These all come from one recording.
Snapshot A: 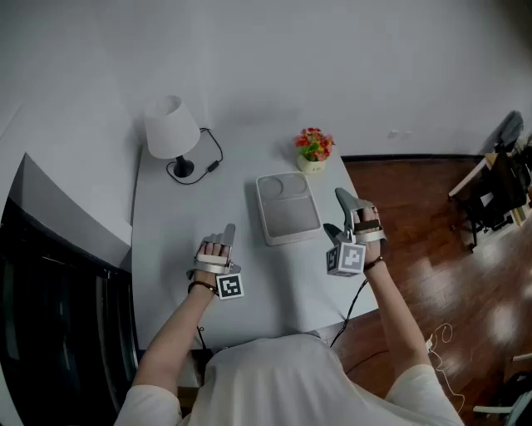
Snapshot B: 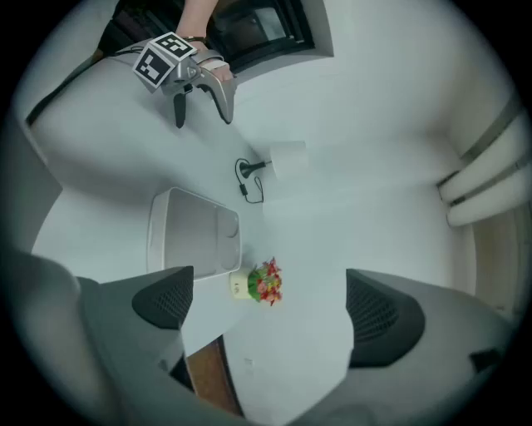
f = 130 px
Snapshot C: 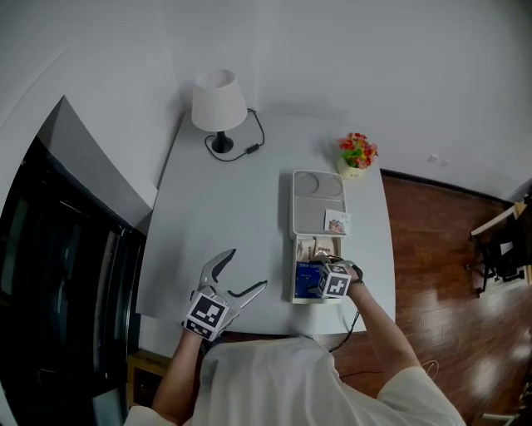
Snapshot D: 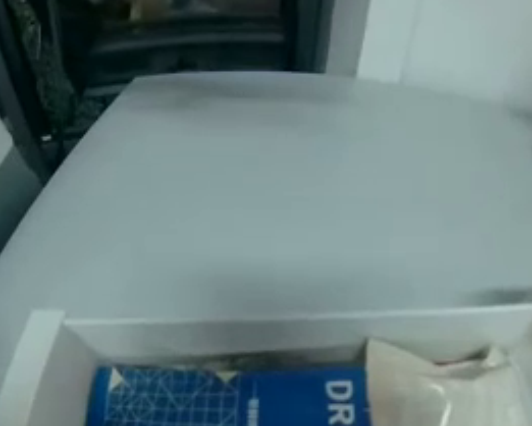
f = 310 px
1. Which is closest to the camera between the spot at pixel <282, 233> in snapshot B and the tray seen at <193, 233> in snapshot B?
the tray seen at <193, 233> in snapshot B
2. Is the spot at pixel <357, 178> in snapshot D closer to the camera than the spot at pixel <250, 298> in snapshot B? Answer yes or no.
yes
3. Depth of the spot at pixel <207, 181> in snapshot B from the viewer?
43.3 centimeters
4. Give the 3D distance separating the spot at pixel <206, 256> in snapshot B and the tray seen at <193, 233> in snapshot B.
6.7 centimeters
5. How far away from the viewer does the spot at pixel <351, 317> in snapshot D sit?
10.7 centimeters
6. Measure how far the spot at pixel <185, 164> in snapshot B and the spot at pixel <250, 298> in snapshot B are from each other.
53.1 centimeters
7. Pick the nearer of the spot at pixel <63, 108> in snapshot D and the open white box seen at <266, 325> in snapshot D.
the open white box seen at <266, 325> in snapshot D
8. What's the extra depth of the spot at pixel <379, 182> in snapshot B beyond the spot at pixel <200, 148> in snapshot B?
25.4 centimeters
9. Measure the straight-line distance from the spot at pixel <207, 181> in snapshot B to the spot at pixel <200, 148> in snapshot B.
13.1 centimeters
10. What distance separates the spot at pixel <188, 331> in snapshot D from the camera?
11.0 centimeters
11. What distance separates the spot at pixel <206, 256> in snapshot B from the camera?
28.1 centimeters
